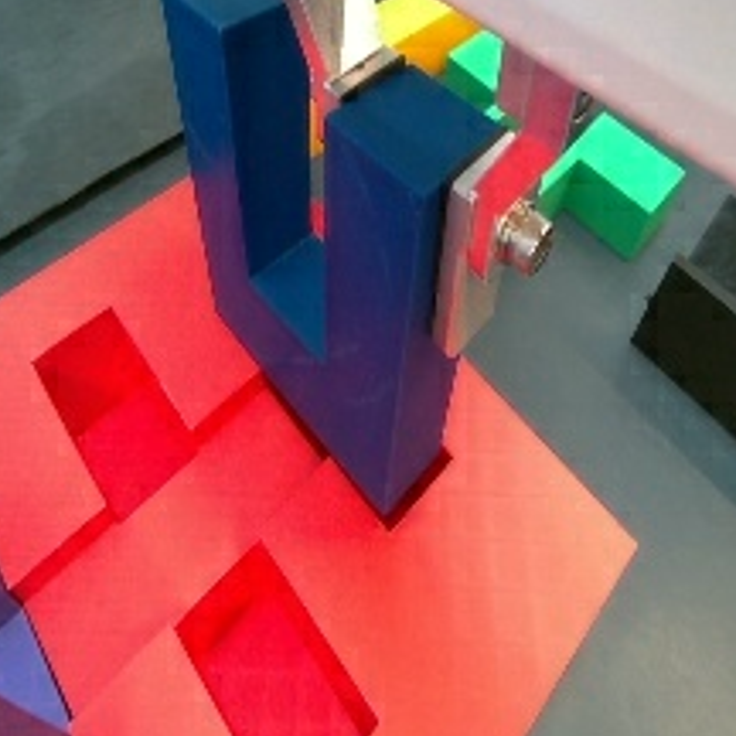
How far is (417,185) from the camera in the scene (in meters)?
0.115

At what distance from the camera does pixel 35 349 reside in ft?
0.699

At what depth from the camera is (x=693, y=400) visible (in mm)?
283

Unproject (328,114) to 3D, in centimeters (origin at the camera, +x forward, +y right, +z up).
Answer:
(12.8, -0.9, 4.5)

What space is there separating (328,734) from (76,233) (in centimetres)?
25.8

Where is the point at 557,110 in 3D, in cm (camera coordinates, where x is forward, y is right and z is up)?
(10.4, 3.7, 3.8)

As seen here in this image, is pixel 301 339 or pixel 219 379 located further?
pixel 219 379

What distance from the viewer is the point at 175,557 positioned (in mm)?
188

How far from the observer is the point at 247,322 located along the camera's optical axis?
20.8 centimetres

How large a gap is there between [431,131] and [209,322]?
5.12 inches

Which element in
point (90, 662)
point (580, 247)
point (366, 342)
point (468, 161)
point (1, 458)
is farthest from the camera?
point (580, 247)

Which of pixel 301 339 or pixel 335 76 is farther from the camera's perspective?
pixel 301 339

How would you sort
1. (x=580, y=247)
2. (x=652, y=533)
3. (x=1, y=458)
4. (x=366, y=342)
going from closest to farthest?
(x=366, y=342) < (x=1, y=458) < (x=652, y=533) < (x=580, y=247)

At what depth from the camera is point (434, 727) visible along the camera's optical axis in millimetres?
158

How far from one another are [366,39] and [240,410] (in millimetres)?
122

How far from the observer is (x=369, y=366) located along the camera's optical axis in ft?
0.505

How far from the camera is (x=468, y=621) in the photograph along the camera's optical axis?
0.566 ft

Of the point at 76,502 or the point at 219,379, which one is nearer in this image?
the point at 76,502

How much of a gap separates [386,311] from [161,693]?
0.110 metres

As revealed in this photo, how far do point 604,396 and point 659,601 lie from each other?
0.083m

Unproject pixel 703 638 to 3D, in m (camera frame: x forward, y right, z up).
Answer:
(0.225, 0.145, -0.088)

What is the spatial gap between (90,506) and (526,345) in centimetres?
21.9

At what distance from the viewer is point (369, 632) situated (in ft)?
0.558
